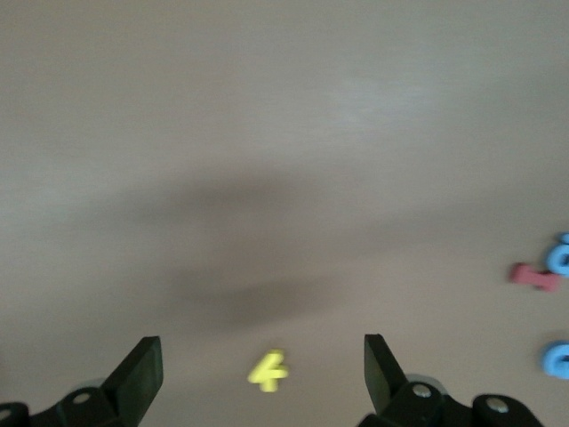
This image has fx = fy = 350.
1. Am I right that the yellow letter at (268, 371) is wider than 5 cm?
No
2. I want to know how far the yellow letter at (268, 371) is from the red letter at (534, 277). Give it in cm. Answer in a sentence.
The red letter at (534, 277) lies at a distance from the yellow letter at (268, 371) of about 23 cm.
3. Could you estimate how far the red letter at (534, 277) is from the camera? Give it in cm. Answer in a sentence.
In camera coordinates, the red letter at (534, 277) has a depth of 27 cm.
